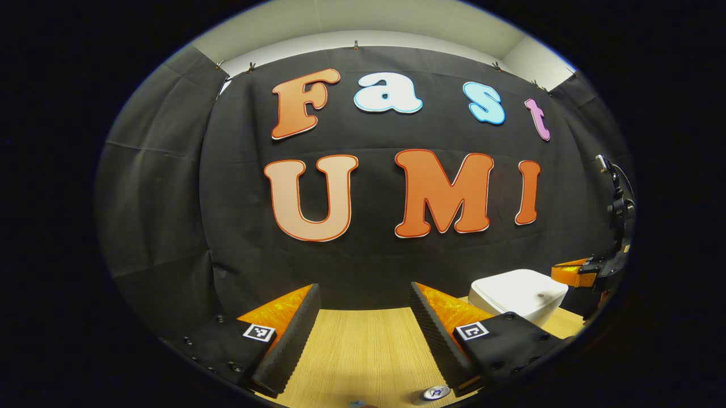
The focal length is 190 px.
**Estimate how far from the lens the spot at pixel column 380, row 225 is.**
21.8 inches.

**Estimate how far from the lens the spot at pixel column 459, row 228 is.**
21.2 inches.

**Estimate how far from the lens the spot at pixel column 358, row 145 is.**
21.6 inches.

**Estimate how far from the lens the spot at pixel column 351, row 100 is.**
21.4 inches.

**Estimate how far from the lens the spot at pixel column 376, row 336 is.**
16.9 inches.

